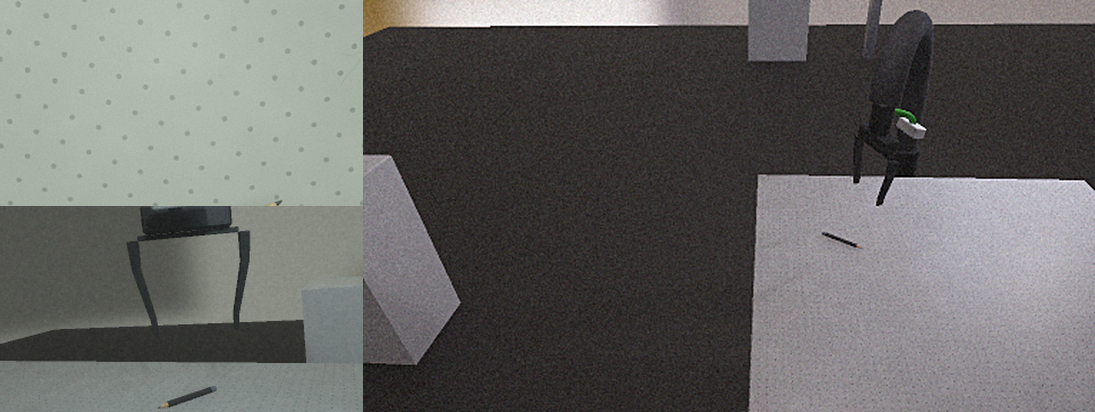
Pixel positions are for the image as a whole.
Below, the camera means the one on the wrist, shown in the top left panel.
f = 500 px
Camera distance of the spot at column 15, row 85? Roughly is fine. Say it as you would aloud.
twenty-six centimetres
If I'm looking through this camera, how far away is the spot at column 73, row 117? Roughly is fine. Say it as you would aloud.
twenty-six centimetres
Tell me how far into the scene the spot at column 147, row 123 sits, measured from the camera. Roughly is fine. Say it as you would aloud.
twenty-six centimetres
